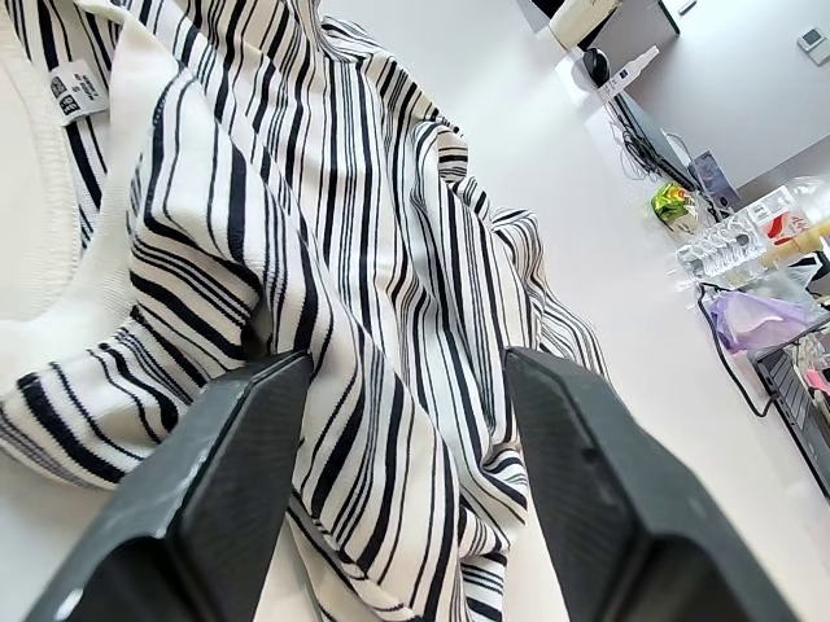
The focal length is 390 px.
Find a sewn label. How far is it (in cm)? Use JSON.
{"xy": [78, 88], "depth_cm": 13.3}
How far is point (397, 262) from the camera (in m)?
0.184
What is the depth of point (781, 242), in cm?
55.2
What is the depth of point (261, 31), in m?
0.201
